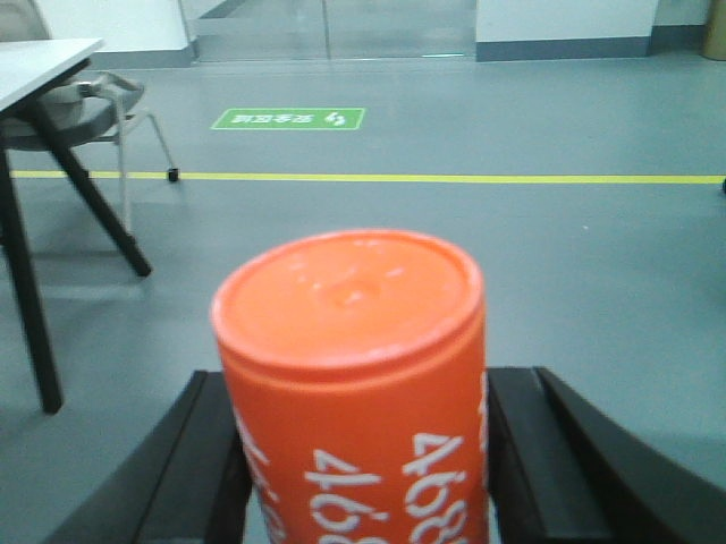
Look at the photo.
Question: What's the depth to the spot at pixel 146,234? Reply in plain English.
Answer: I'd estimate 2.07 m.

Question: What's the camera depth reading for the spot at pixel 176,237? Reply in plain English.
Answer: Close to 2.03 m.

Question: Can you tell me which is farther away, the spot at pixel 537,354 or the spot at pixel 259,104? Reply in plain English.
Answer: The spot at pixel 259,104 sits farther back.

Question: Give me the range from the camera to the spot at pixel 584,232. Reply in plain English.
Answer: About 1.84 m.

